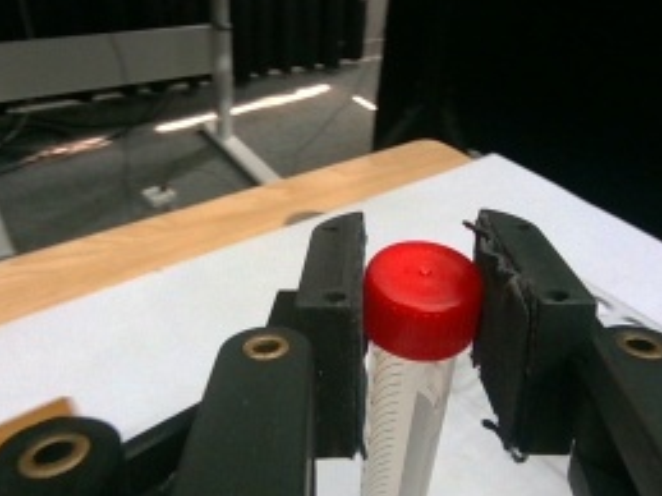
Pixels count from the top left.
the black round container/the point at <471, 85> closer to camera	Not found
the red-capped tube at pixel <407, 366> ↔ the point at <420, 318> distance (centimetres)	1.1
